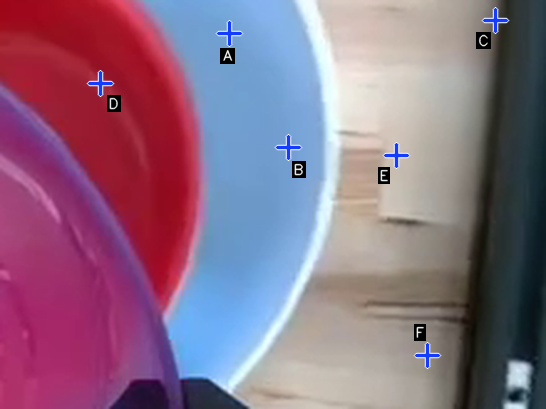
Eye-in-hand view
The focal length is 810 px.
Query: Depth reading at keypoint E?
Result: roughly 25.0cm
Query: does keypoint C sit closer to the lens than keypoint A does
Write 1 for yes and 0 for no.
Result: 0
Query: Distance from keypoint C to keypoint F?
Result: roughly 9.9cm
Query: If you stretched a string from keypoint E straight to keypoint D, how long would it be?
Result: roughly 9.4cm
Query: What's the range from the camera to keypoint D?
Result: roughly 19.8cm
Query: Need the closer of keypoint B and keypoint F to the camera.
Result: keypoint B
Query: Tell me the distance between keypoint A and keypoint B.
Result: roughly 3.0cm
